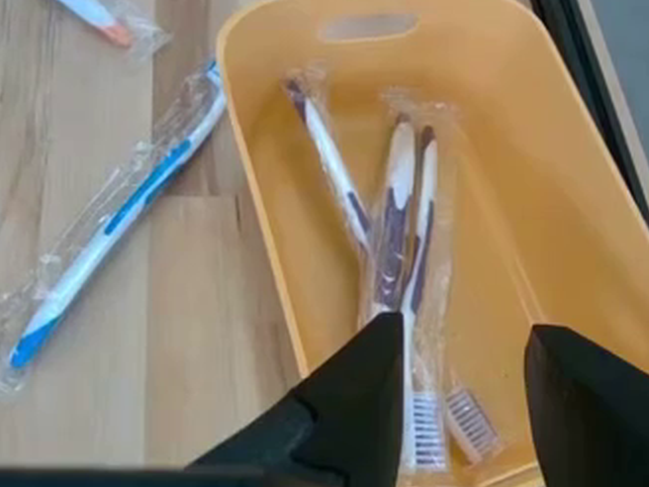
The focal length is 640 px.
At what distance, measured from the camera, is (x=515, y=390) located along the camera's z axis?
0.284 metres

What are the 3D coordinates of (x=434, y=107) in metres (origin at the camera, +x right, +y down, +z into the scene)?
(0.058, -0.071, 0.329)

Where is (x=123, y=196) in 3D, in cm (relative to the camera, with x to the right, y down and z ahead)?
(-8.9, -2.1, 30.2)

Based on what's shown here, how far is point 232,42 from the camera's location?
0.844 ft

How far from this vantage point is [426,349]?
24.7cm

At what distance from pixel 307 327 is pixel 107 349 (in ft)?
0.266

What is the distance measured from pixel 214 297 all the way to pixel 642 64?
1.677 meters

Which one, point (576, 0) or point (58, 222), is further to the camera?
point (576, 0)

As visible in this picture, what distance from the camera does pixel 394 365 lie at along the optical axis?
0.279 ft

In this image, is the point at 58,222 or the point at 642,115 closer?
the point at 58,222

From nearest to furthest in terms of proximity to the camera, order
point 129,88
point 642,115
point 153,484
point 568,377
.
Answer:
point 153,484
point 568,377
point 129,88
point 642,115

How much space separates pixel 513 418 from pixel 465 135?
144 mm

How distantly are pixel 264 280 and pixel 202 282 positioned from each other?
0.026 metres

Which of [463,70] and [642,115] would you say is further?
[642,115]

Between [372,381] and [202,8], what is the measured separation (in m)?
0.320

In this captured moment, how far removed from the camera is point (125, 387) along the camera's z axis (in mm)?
268

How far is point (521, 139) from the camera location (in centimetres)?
29.7

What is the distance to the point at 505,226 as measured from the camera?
0.315 m

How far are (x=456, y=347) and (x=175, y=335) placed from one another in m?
0.122

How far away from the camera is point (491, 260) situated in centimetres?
31.0

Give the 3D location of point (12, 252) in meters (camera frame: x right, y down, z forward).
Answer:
(-0.129, 0.003, 0.286)

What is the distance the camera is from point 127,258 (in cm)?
29.2

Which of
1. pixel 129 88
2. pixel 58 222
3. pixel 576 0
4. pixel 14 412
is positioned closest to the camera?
pixel 14 412
